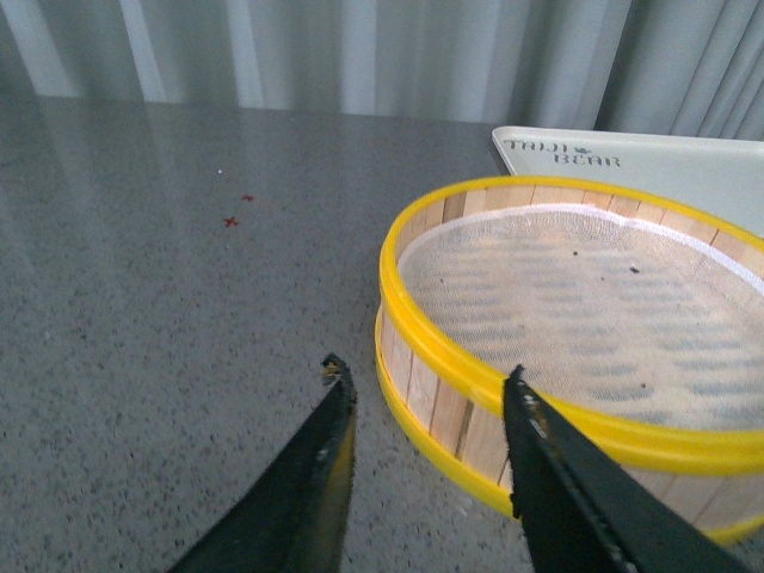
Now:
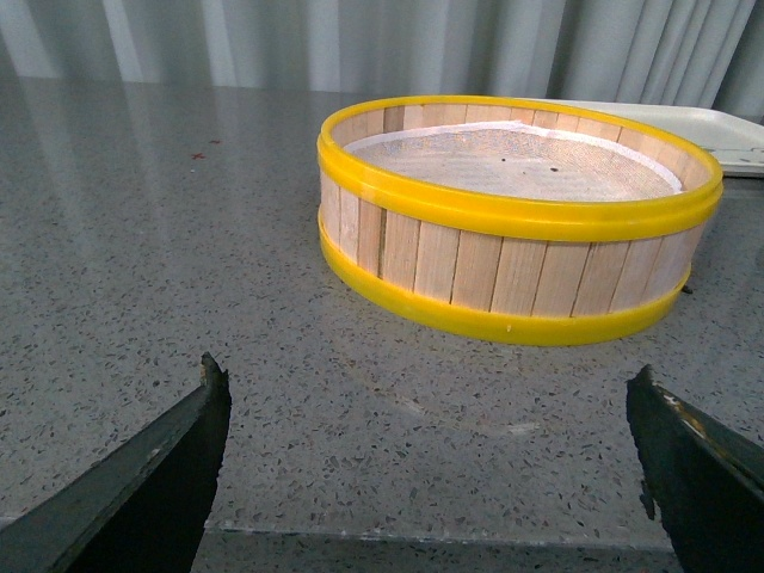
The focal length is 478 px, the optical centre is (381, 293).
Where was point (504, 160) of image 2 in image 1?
[576, 254]
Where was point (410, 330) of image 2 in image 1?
[493, 525]
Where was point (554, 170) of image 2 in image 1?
[634, 270]
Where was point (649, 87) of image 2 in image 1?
[712, 115]
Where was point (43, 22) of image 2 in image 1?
[64, 42]
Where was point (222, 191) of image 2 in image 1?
[261, 280]
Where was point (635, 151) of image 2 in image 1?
[734, 260]
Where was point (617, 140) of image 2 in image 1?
[711, 243]
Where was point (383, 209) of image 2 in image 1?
[470, 402]
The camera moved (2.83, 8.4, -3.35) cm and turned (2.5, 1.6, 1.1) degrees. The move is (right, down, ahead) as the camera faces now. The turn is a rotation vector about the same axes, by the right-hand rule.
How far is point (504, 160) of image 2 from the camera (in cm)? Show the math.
In image 1: (576, 254)
Lens distortion: small
Without the rotation = (576, 254) rotated by (-2.5, -1.6, -1.1) degrees = (560, 272)
Shift in y = 272 - 160 = 112 px
Pixels from centre = 272 - 293 = -21 px
Depth = (focal length * move down - pixels from centre * move ahead) / shift = (478 * 8.4 - (-21) * (-3.35)) / 112 = (4015.2 - 70.35) / 112 = 3944.85 / 112 = 35.2 cm
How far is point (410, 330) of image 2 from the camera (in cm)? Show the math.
In image 1: (493, 525)
Lens distortion: small
Without the rotation = (493, 525) rotated by (-2.5, -1.6, -1.1) degrees = (486, 548)
Shift in y = 548 - 330 = 218 px
Pixels from centre = 548 - 293 = 255 px
Depth = (focal length * move down - pixels from centre * move ahead) / shift = (478 * 8.4 - 255 * (-3.35)) / 218 = (4015.2 - (-854.25)) / 218 = 4869.45 / 218 = 22.3 cm
